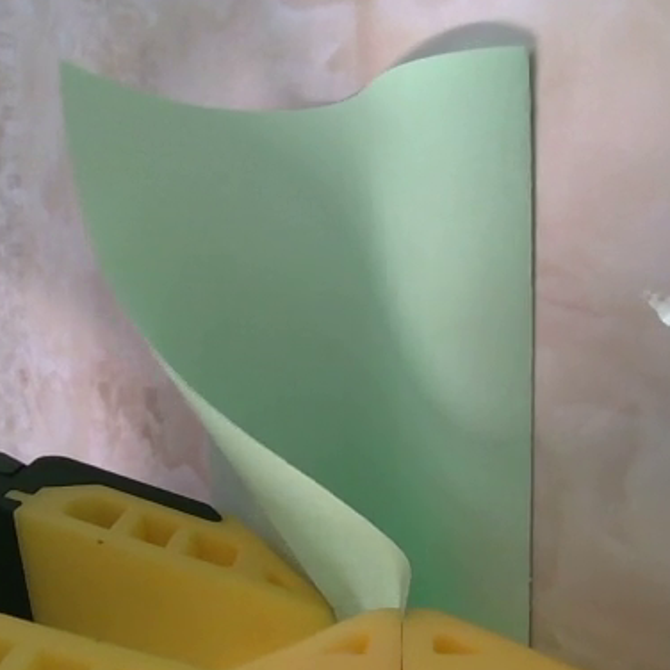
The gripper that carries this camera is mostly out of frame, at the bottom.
<question>After going 6.6 centimetres forward, am I still short of the pale mint-green thin paper sheet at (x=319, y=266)? Yes or no?</question>
<answer>No.</answer>
<question>Which way should the end effector shift to line up with the pale mint-green thin paper sheet, left or right? Use a full sentence.</question>
<answer>Aligning the TCP with the pale mint-green thin paper sheet requires a shift to the left.</answer>
<question>Say whether I should move up or down, in my camera's view, to point at the pale mint-green thin paper sheet. Use a full sentence.</question>
<answer>In the wrist camera frame, the gripper points at the pale mint-green thin paper sheet by going up.</answer>
